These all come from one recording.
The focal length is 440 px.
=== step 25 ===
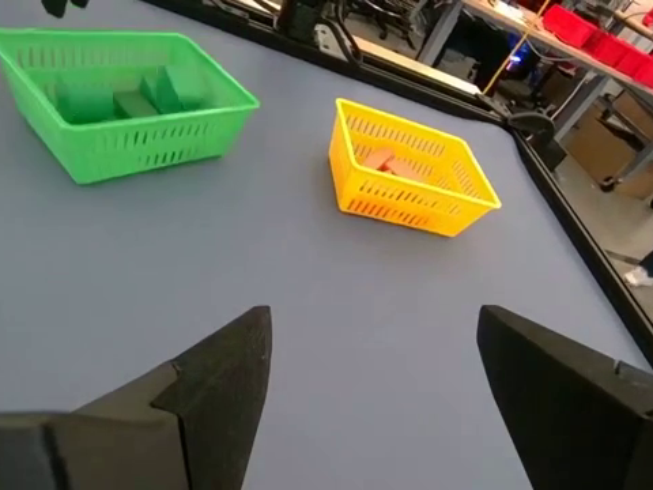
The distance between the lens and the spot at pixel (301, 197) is 0.382m.
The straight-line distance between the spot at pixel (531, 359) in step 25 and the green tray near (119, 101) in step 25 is 0.371m.
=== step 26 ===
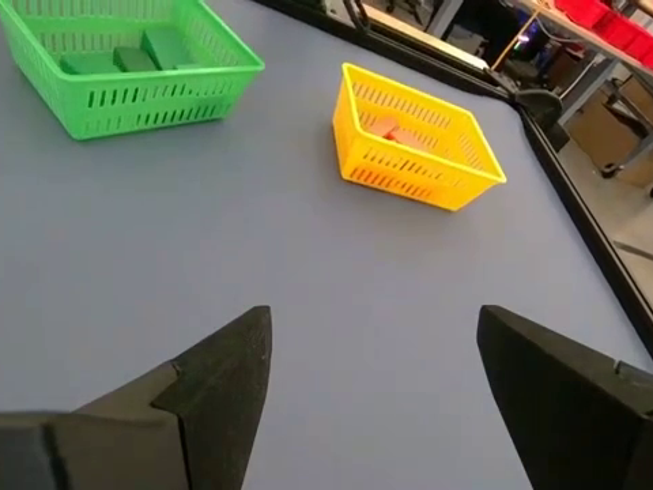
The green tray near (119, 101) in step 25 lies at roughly 0.358m from the camera.
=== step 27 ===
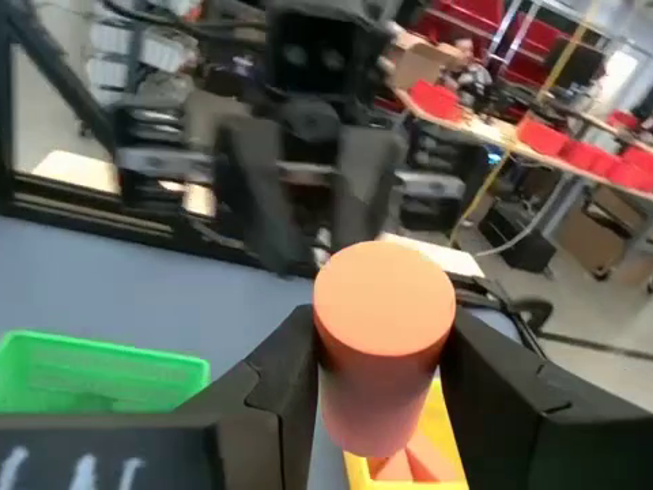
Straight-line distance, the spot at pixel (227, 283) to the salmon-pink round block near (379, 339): 0.475m.
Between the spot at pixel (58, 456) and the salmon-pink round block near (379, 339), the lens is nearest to the spot at pixel (58, 456).
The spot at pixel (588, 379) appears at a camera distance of 2.182m.
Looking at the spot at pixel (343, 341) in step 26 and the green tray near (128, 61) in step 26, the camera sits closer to the spot at pixel (343, 341) in step 26.
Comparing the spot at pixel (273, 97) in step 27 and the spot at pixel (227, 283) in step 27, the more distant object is the spot at pixel (227, 283) in step 27.
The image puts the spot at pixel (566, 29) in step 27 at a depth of 4.128m.
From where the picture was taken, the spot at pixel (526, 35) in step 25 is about 2.190m away.
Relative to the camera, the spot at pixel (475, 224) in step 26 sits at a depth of 0.425m.
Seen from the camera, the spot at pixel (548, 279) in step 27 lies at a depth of 2.987m.
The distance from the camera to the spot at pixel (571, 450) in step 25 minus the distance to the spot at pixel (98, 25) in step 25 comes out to -0.380m.
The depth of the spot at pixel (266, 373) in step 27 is 0.070m.
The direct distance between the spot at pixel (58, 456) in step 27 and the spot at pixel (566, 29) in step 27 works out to 5.121m.
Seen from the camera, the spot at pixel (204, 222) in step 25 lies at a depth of 0.318m.
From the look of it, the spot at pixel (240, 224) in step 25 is 0.330m from the camera.
